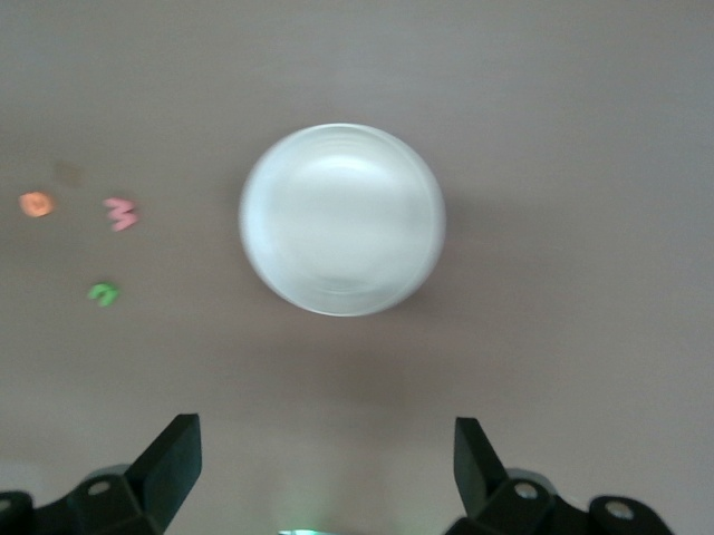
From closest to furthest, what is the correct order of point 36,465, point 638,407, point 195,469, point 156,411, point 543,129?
1. point 195,469
2. point 543,129
3. point 638,407
4. point 156,411
5. point 36,465

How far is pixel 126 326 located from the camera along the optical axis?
514mm

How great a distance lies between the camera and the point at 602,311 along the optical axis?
47.2 cm

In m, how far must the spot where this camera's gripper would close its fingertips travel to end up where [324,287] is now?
0.312

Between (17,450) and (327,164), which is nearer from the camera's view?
(327,164)

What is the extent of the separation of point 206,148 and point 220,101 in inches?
1.92

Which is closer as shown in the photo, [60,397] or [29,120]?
[29,120]

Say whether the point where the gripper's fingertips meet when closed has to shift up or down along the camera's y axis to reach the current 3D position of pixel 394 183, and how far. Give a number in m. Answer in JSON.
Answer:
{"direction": "up", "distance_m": 0.146}

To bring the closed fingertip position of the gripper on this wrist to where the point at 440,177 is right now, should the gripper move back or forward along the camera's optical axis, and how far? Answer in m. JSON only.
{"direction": "forward", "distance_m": 0.274}

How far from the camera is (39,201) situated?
463mm

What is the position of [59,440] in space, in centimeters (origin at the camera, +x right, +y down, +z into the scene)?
(-40.3, 23.1, 57.5)

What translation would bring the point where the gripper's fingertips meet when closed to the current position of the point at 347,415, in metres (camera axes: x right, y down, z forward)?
(-0.004, 0.121, 0.370)

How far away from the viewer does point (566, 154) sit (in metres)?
0.423

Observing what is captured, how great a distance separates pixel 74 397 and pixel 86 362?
0.059 m

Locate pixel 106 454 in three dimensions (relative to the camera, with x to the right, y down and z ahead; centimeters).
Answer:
(-34.2, 25.0, 57.8)

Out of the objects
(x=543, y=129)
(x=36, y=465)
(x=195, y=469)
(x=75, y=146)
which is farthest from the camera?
(x=36, y=465)

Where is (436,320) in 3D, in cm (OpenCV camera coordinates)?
(8.7, 5.8, 48.7)

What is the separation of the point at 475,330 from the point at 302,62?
334mm

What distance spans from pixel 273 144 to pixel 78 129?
205mm

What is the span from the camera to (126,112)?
43.4 centimetres

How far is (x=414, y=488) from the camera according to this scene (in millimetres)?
563

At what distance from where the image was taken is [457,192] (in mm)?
441

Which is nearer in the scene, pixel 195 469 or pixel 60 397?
pixel 195 469

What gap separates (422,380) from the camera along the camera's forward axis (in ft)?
1.681

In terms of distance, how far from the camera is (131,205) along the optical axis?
1.520 ft

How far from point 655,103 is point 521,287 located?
215 millimetres

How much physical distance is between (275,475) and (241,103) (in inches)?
18.21
